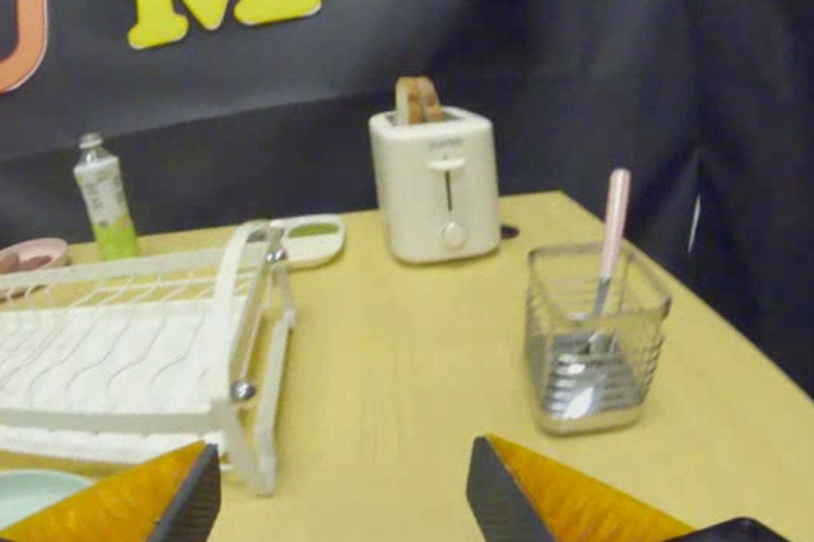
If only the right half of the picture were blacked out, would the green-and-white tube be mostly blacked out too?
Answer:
No
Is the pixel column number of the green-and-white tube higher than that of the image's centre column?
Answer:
No
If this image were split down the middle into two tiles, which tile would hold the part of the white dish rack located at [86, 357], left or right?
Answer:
Left
